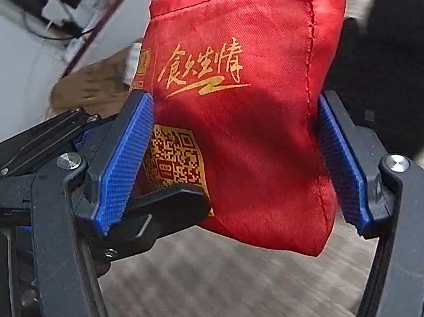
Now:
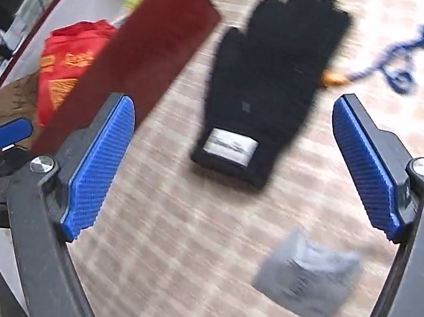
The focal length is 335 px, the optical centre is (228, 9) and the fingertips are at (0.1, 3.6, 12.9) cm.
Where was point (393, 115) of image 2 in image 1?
out of view
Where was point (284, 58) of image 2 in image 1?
[409, 59]
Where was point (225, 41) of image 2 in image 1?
[343, 33]
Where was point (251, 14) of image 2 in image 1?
[372, 3]
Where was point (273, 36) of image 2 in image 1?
[398, 32]
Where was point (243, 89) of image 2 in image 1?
[364, 93]
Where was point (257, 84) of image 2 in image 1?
[380, 89]
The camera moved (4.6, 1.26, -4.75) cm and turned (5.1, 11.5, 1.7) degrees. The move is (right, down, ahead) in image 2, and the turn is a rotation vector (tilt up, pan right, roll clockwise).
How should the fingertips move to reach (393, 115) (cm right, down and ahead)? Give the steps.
Match in image 1: out of view, so can't triangulate
Depth by eye ≈ 23.3 cm
Right of the camera ≈ 13.0 cm
Down from the camera ≈ 8.4 cm
From the fingertips = (right, down, depth) - fingertips = (13.0, 8.4, 23.3) - (0.1, 3.6, 12.9) = (12.9, 4.8, 10.4) cm
Between the fingers? no
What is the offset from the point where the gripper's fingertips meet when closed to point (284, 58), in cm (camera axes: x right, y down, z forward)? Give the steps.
Match in image 1: (409, 59)
Lens distortion: too large to triangulate
Depth by eye ≈ 29.3 cm
Right of the camera = (x - centre x) * depth / focal length = (284 - 228) * 29.3 / 335 = 4.9 cm
Down from the camera = (y - centre y) * depth / focal length = (58 - 9) * 29.3 / 335 = 4.3 cm
From the fingertips = (right, down, depth) - fingertips = (4.9, 4.3, 29.3) - (0.1, 3.6, 12.9) = (4.8, 0.7, 16.4) cm
Between the fingers? no
